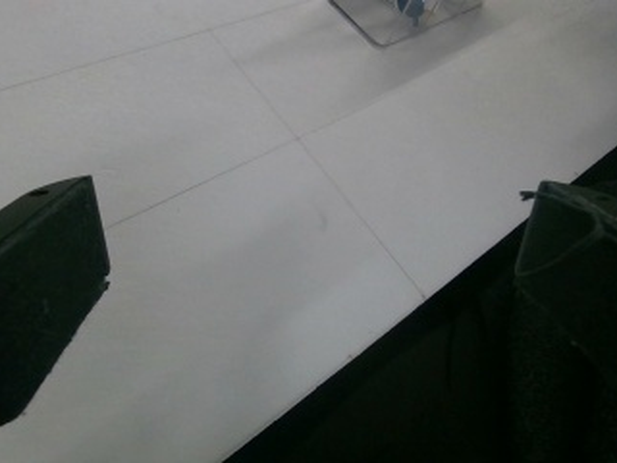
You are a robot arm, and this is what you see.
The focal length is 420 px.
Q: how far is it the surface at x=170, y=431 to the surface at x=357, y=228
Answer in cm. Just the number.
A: 12.4
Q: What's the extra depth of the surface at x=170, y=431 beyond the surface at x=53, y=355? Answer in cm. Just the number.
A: 7.7
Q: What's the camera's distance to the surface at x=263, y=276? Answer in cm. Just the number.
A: 18.9
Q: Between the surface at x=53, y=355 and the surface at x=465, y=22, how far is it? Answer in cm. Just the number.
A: 34.9
